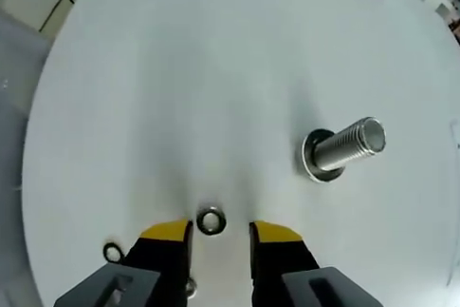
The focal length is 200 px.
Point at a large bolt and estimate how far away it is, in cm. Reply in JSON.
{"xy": [325, 152], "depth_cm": 10.0}
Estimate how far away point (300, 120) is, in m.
0.14
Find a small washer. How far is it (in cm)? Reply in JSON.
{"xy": [210, 217], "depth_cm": 12.2}
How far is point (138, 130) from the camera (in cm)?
13.9
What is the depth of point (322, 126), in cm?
13.7
